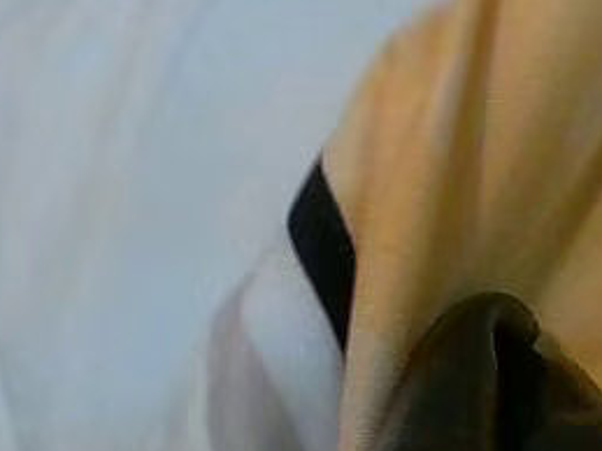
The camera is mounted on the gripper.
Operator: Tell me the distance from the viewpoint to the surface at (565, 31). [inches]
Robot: 3.9 in
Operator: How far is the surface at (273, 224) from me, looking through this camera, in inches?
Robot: 4.4 in
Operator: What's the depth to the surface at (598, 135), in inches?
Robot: 4.0 in
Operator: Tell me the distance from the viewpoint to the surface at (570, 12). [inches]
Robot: 3.9 in
